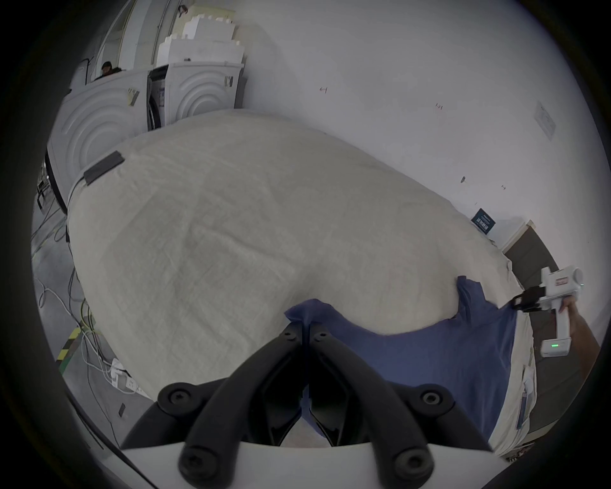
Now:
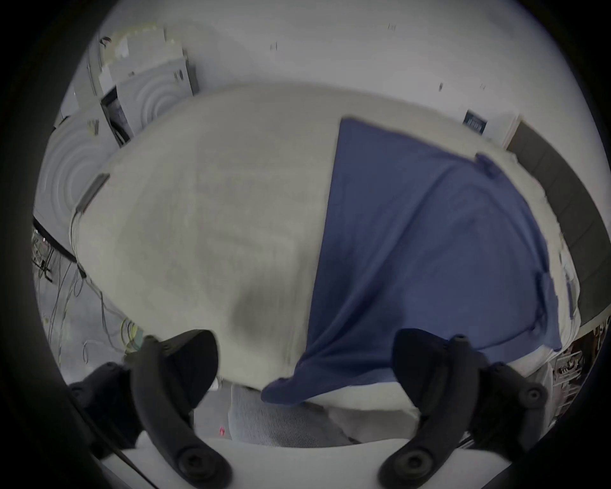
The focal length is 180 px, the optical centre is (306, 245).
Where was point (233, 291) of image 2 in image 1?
[188, 365]
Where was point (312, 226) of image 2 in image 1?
[270, 334]
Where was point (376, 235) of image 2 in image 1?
hidden
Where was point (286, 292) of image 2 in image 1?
hidden
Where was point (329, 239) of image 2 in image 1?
hidden
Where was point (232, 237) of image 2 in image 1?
[199, 317]
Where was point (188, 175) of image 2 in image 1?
[183, 220]
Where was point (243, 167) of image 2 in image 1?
[234, 239]
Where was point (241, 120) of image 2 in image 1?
[256, 171]
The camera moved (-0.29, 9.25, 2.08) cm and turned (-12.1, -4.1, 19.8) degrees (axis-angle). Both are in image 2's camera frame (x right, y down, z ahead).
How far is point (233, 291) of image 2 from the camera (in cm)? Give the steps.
Match in image 1: (188, 365)
Lens distortion: too large to triangulate
Estimated depth ≈ 16.1 cm
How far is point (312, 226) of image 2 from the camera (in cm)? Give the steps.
Match in image 1: (270, 334)
Lens distortion: too large to triangulate
Estimated depth ≈ 20.0 cm
